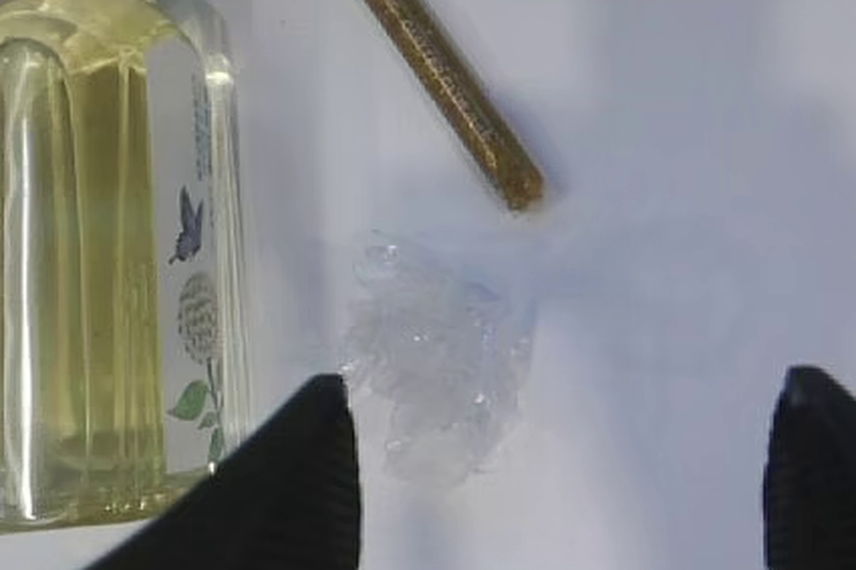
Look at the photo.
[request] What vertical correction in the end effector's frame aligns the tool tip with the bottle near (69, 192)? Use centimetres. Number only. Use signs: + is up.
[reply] -3.1
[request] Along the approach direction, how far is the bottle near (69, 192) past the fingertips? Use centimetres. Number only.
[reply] 13.3
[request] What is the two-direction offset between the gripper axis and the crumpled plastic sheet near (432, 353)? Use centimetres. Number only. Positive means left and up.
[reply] [3.5, -9.3]
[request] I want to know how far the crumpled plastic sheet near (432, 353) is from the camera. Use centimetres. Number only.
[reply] 29.5
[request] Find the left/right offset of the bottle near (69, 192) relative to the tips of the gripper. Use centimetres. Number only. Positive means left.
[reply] 12.1
